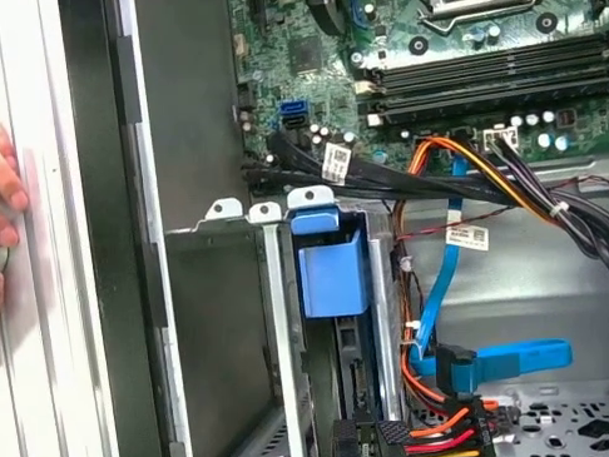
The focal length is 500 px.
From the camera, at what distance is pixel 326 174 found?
0.848ft

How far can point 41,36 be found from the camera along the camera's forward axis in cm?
40.4

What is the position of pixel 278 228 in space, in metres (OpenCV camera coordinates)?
(-0.010, 0.000, 0.191)

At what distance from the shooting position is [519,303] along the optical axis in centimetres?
31.2

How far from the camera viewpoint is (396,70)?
0.305 meters

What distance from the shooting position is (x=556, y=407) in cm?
29.0

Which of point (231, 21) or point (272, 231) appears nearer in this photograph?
point (272, 231)

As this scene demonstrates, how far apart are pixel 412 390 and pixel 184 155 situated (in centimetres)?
15.2

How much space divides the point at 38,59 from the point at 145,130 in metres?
0.280

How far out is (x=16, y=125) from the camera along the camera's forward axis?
0.411 meters

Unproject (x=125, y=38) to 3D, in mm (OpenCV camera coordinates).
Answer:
(-65, -70, 189)

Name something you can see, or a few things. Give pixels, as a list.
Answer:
- blue cable (509, 359)

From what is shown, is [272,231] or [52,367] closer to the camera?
[272,231]

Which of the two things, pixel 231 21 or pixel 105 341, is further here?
pixel 231 21

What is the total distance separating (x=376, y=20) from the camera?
0.314 meters

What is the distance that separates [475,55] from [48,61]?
321 millimetres

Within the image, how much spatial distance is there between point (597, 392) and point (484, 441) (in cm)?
17.8

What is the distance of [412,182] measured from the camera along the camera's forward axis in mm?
247
